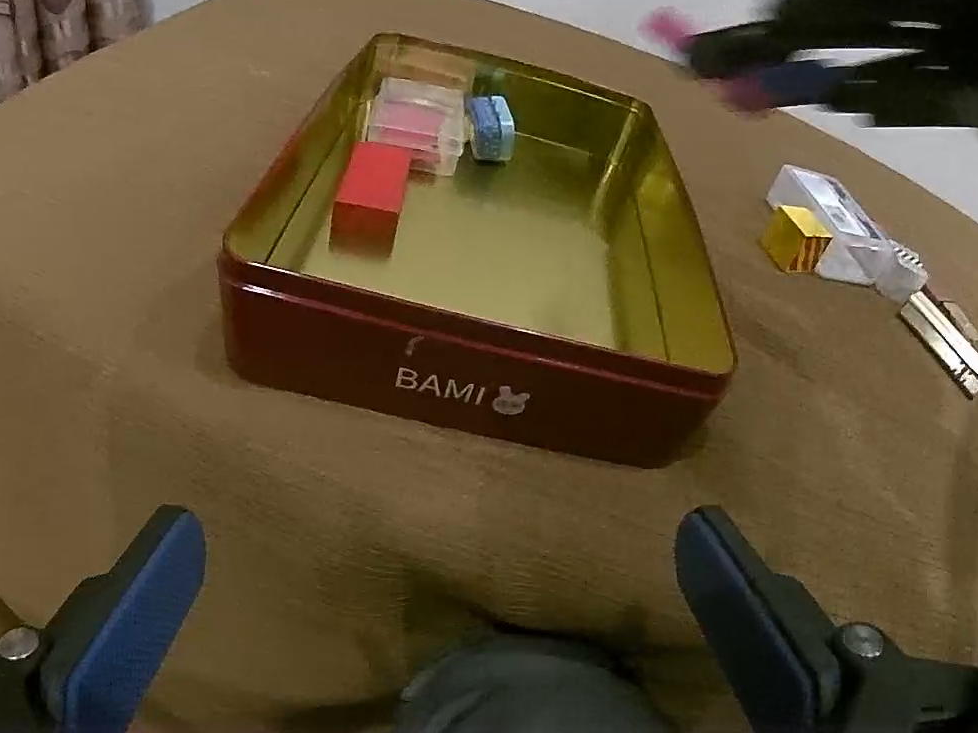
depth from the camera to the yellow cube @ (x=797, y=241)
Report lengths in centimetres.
33.1 cm.
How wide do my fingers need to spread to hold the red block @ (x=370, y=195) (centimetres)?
3.1 cm.
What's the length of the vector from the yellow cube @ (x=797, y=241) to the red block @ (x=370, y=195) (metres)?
0.256 m.
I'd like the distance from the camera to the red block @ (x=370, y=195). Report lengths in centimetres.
28.2 cm.
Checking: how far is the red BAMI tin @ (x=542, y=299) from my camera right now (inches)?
11.2 in.
